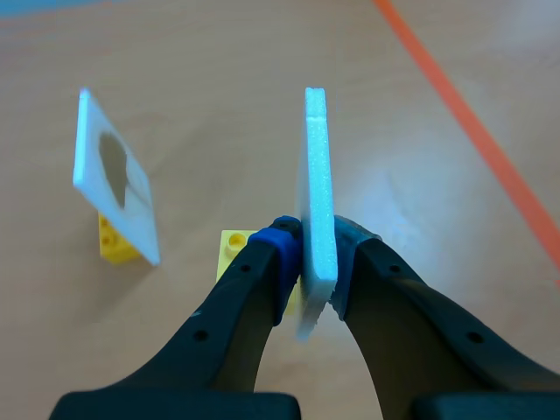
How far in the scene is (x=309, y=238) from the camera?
0.097 meters

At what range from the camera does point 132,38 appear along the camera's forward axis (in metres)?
0.393

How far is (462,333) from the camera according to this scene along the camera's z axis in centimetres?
6.3

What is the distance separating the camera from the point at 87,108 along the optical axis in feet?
0.660

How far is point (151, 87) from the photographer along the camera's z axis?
352mm

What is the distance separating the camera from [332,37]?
0.374 m

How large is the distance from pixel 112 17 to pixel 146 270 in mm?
344

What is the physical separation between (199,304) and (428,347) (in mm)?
198

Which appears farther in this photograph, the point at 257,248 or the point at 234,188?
the point at 234,188

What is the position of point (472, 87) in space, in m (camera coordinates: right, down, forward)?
(0.182, -0.124, 0.327)

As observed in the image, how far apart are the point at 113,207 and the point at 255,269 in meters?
0.146

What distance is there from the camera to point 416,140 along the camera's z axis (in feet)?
0.982

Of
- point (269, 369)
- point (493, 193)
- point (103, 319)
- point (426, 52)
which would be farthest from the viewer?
point (426, 52)

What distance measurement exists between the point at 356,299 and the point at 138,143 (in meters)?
0.281

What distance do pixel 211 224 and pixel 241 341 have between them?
20.6cm

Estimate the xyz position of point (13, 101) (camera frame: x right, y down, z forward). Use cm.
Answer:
(-28.1, -12.1, 35.5)

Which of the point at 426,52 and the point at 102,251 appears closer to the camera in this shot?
the point at 102,251

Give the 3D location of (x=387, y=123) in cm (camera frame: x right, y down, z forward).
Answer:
(9.4, -8.4, 31.1)

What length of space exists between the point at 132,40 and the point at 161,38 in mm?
34

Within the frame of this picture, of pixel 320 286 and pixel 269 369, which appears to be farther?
pixel 269 369

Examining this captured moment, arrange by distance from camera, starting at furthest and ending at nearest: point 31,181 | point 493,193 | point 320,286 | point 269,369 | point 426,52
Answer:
point 426,52, point 31,181, point 493,193, point 269,369, point 320,286

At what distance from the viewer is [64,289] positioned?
0.828 ft

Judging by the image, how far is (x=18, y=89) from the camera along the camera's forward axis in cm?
36.3
